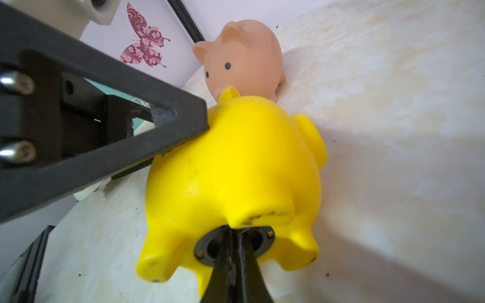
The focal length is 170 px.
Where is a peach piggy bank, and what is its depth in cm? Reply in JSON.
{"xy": [241, 60], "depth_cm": 19.4}
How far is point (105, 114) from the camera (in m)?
0.133
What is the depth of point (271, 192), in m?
0.066
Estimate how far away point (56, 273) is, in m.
0.285
